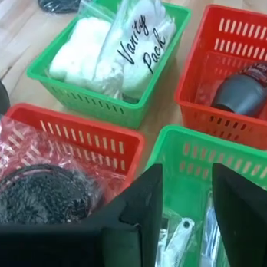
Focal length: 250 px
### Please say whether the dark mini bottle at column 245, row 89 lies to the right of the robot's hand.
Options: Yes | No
Yes

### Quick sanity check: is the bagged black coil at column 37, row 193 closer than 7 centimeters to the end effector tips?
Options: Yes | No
No

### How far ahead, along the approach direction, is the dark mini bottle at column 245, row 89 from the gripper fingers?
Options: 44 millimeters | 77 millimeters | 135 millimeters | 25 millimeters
135 millimeters

